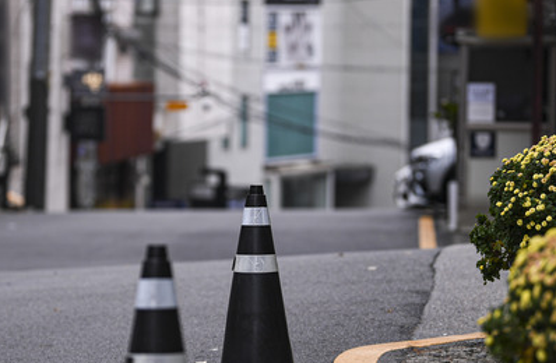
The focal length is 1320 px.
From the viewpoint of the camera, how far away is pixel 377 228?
1685cm

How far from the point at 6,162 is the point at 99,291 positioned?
17.4 meters

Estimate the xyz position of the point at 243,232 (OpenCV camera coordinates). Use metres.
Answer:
(-0.15, 0.23, 5.95)

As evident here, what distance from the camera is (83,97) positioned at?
1335 inches

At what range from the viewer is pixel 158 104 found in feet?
144

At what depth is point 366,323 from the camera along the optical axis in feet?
26.1

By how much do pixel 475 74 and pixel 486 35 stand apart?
542 millimetres

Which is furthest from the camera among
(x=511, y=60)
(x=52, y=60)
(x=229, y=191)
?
(x=229, y=191)

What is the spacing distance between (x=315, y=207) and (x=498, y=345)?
4624 cm

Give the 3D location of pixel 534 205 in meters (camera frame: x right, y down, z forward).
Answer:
(1.17, 0.11, 6.03)

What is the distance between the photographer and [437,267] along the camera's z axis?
1031 cm

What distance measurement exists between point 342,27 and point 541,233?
44.5 m

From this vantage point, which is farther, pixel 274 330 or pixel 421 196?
pixel 421 196

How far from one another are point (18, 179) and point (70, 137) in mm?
2145

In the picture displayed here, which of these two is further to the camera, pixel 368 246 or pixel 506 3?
pixel 506 3

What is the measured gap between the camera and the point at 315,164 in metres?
49.5

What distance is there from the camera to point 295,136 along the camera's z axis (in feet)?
158

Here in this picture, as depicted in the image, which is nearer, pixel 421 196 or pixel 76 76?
pixel 421 196

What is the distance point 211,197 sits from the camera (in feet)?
128

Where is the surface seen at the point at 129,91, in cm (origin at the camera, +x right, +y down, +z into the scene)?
(-449, -272, 3966)

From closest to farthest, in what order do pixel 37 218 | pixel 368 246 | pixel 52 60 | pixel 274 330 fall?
pixel 274 330
pixel 368 246
pixel 37 218
pixel 52 60

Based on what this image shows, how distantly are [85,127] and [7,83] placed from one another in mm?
4093

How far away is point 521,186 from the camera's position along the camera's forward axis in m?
6.17
